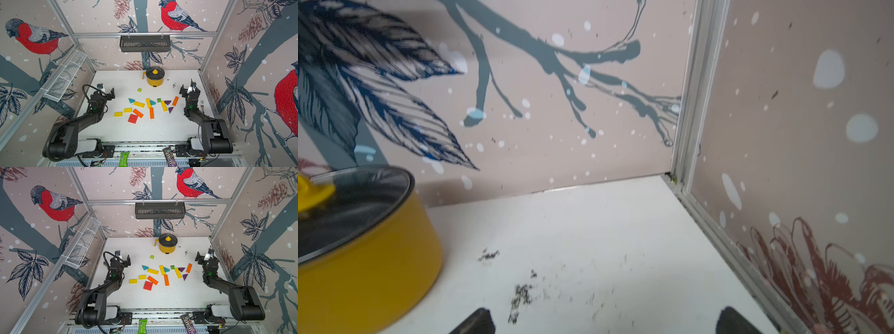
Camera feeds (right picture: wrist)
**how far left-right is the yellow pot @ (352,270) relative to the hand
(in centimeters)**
23.1 left

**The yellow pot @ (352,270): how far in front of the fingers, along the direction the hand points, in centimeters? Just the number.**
9.1

